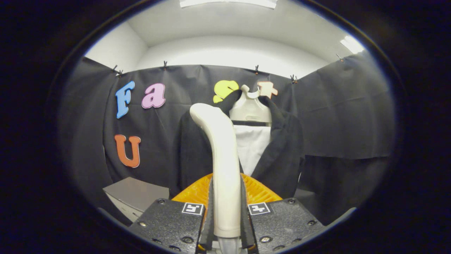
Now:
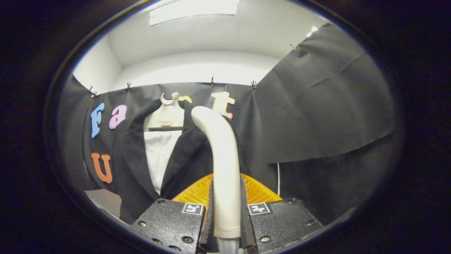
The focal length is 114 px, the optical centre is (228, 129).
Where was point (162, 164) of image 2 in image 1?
[252, 159]
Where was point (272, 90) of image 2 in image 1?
[314, 90]
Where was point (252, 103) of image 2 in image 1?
[291, 96]
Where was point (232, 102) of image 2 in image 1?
[275, 93]
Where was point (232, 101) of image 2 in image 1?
[275, 92]
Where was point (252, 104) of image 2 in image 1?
[290, 98]
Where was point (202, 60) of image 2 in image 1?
[243, 45]
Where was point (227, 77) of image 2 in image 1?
[268, 66]
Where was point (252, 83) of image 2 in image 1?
[292, 77]
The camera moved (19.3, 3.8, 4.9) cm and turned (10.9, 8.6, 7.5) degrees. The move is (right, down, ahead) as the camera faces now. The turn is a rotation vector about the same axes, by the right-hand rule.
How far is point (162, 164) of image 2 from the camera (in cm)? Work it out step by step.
In image 1: (252, 159)
Lens distortion: too large to triangulate
Depth by eye ≈ 21.7 cm
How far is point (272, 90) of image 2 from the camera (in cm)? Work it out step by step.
In image 1: (314, 90)
Lens distortion: too large to triangulate
Depth by eye ≈ 72.2 cm
